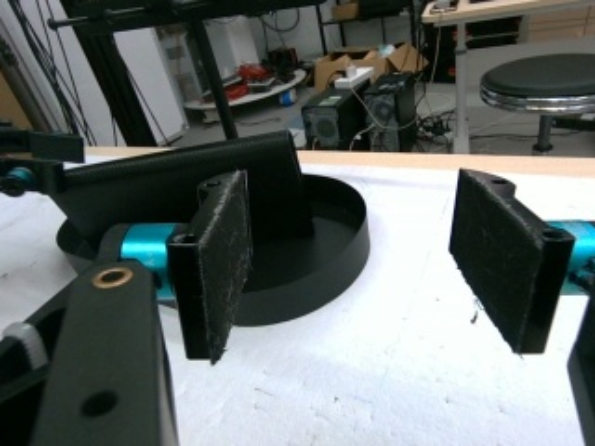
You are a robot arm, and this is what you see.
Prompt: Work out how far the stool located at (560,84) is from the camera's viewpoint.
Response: About 82.5 cm from the camera.

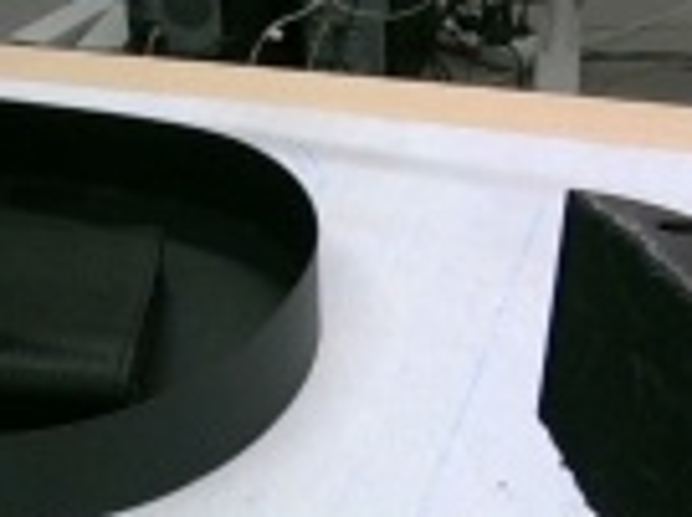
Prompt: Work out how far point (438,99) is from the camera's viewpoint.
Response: About 46.5 cm from the camera.

